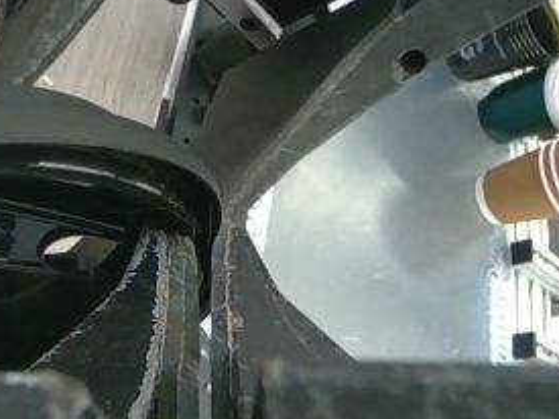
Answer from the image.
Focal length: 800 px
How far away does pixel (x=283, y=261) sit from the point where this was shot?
70cm
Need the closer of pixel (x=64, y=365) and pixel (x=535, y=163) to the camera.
pixel (x=64, y=365)
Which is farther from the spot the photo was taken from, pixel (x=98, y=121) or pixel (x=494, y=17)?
pixel (x=494, y=17)
